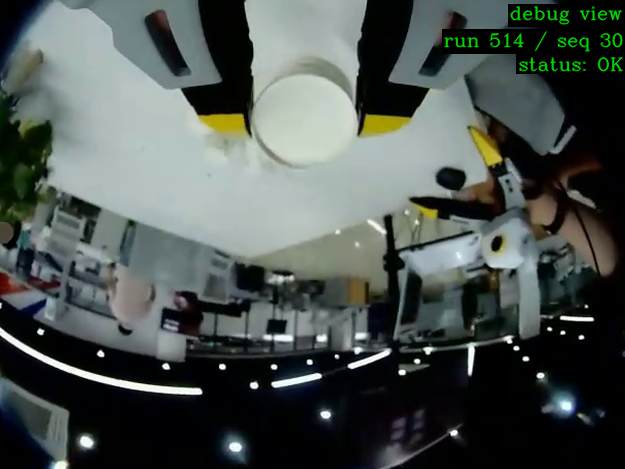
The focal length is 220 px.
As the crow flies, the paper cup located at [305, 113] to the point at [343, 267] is 449 cm.
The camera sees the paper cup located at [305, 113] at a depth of 9 cm.
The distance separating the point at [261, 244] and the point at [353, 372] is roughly 536 cm.
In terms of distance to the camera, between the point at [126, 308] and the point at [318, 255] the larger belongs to the point at [318, 255].
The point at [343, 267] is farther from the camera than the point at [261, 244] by 344 cm.
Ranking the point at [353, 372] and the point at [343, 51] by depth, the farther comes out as the point at [353, 372].
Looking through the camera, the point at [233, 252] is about 118 cm away.
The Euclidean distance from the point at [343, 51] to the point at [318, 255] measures 366 cm.
